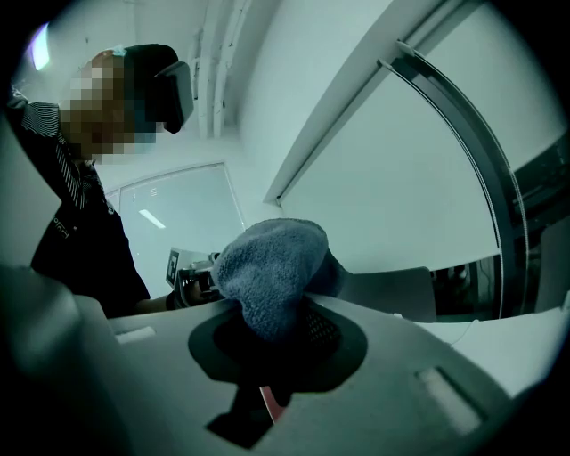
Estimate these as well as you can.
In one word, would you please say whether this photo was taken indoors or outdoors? Indoors
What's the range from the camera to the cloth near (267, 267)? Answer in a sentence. Relative to the camera, the cloth near (267, 267) sits at a depth of 84 millimeters.
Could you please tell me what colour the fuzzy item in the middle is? Blue, slightly greyish
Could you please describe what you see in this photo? A fuzzy blue cloth is bunched up in the middle of a wide-angle view of a pale-walled room, above a dark rounded shape on a pale surface. On the left is a person in dark clothing with something dark on their head, their face pixelated.
